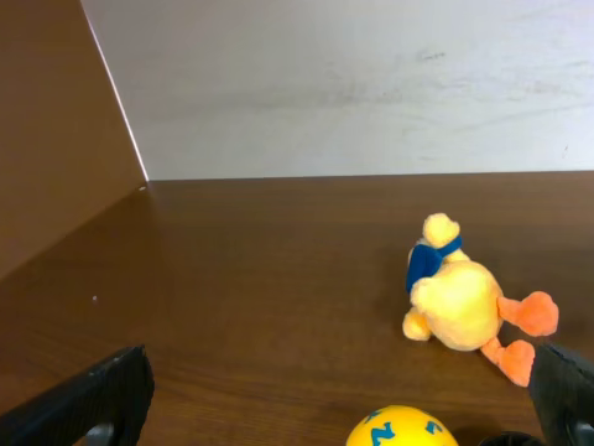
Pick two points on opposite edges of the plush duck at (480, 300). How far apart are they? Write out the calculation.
True size ≈ 12.0 cm
Edge pixels: (409, 268), (551, 333)
Size in pixels = sqrt((551 - 409)^2 + (333 - 268)^2) = 156 px
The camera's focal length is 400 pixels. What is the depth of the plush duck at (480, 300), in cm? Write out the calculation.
Distance = focal length * true size / size in pixels = 400 * 12.0 / 156 = 30.8 cm
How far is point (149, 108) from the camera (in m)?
0.68
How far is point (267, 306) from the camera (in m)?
0.39
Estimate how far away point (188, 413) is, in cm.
29.6
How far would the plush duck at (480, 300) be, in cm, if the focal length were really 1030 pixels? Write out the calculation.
Distance = focal length * true size / size in pixels = 1030 * 12.0 / 156 = 79.2 cm
